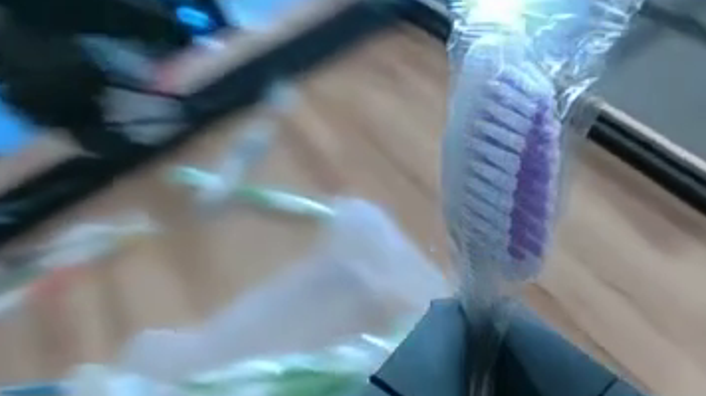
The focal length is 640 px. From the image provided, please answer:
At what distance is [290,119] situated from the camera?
69.7 cm

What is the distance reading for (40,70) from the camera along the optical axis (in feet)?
1.092

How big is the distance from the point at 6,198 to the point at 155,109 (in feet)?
0.577

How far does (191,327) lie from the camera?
1.751 ft

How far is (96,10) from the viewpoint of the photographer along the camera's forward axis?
0.323 m

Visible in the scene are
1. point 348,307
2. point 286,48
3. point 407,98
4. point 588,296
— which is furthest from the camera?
point 286,48

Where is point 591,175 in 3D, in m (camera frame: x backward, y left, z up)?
(-0.505, -0.193, 0.019)

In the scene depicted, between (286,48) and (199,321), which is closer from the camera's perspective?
(199,321)

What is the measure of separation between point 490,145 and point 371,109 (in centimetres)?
58.1

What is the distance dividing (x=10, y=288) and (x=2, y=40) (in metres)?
0.405

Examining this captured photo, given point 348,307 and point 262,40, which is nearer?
point 348,307

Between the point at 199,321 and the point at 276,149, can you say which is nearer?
the point at 199,321

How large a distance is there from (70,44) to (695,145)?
5.244ft

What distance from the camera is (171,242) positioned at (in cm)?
61.9

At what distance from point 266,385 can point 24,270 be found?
0.349 m

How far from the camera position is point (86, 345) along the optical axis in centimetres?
56.0

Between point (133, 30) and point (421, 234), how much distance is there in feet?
0.900

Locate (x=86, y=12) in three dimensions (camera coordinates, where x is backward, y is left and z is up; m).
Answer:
(-0.321, 0.124, 0.087)

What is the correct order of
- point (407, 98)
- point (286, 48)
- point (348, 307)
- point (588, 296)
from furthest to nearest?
point (286, 48)
point (407, 98)
point (348, 307)
point (588, 296)

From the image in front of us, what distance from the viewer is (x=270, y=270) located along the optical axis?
0.550 metres

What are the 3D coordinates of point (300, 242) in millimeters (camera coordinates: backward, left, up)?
(-562, 43, -38)

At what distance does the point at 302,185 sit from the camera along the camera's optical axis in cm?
61.5

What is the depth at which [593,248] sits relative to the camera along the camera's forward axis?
1.500ft
